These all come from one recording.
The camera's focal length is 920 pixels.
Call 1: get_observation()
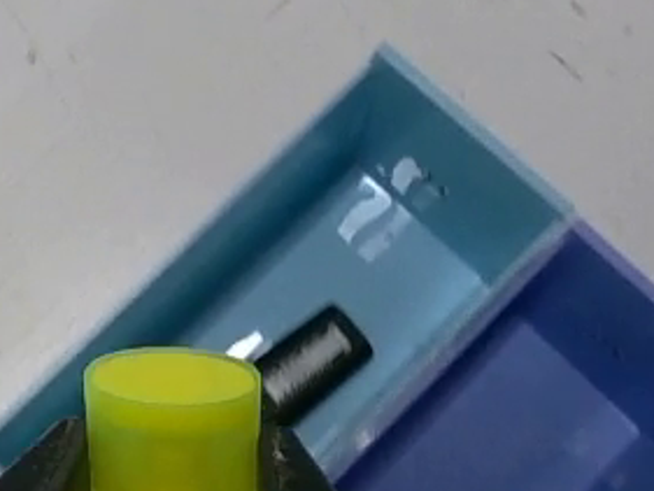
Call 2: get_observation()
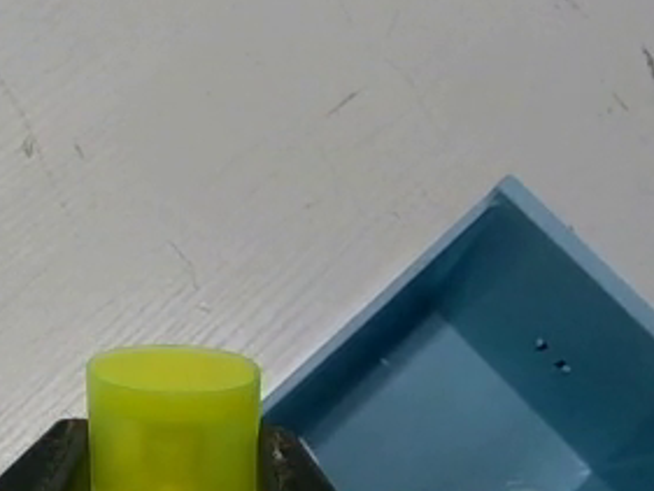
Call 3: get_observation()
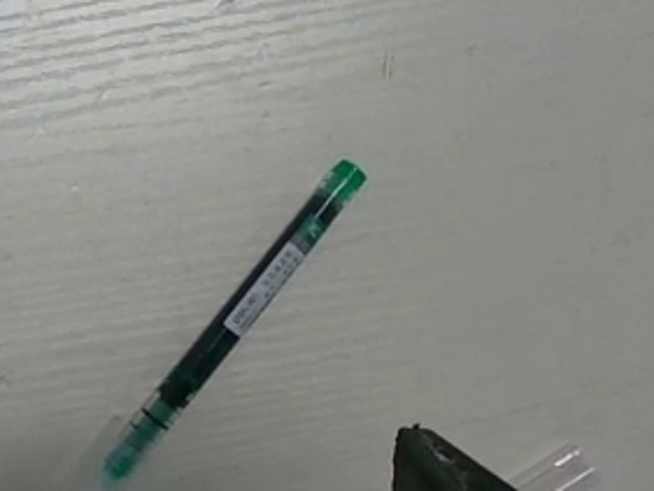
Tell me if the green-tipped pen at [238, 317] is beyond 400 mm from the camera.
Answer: Nope
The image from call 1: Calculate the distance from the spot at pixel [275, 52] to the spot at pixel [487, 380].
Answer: My estimate is 145 mm.
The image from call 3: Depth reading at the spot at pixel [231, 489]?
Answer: Looks like 265 mm.
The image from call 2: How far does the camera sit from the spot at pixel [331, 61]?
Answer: 290 mm.
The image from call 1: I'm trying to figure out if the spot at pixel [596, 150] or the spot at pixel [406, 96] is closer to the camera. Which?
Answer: The spot at pixel [406, 96] is the nearer one.
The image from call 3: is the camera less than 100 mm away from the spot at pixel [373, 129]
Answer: Nope
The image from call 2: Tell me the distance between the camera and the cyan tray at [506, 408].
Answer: About 258 mm from the camera.
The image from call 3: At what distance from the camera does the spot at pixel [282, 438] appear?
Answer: About 269 mm from the camera.
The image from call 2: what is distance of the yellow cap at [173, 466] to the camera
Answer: 124 mm.
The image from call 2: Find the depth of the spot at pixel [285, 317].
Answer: Maybe 261 mm.
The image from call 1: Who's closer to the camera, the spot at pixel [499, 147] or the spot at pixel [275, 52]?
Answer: The spot at pixel [499, 147] is closest.
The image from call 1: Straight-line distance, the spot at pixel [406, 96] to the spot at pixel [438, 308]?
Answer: Estimated: 84 mm.
